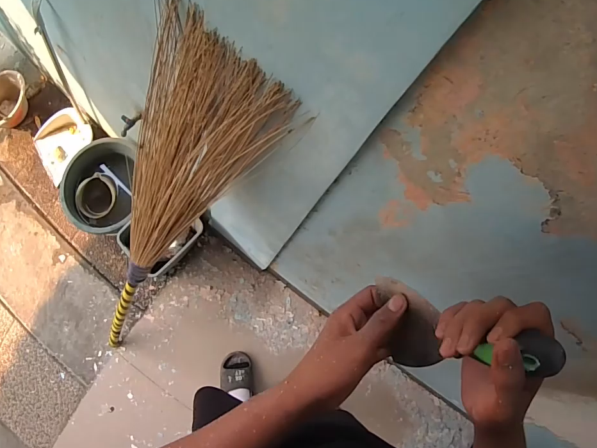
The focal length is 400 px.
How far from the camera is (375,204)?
21.90 inches

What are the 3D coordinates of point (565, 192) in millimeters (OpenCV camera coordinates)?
(238, -31, 294)

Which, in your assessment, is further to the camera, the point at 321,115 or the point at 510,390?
the point at 321,115

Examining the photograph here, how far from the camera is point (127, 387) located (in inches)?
49.45

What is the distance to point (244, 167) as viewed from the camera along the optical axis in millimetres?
560

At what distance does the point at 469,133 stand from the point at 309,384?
271 millimetres

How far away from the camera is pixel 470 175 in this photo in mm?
376

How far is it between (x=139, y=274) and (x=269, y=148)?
58.4cm

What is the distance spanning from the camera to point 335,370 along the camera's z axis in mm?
331

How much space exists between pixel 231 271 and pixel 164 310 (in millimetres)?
289

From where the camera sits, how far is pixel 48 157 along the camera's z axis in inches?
54.57

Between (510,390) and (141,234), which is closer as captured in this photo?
(510,390)

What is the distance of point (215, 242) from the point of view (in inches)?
57.25

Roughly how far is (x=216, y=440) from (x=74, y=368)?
1.208 meters

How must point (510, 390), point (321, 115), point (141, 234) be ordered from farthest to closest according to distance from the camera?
point (141, 234) → point (321, 115) → point (510, 390)

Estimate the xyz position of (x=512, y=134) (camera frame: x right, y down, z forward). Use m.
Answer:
(0.180, -0.078, 0.294)

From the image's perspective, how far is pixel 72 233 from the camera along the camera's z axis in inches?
53.05

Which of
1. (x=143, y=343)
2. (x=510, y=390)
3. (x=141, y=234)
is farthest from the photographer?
(x=143, y=343)

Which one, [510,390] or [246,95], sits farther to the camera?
[246,95]

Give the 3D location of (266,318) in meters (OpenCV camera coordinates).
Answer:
(-0.122, 0.345, 1.421)

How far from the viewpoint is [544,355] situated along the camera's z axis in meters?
0.204

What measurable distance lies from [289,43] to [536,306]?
1.035 feet

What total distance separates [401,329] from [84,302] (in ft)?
4.329
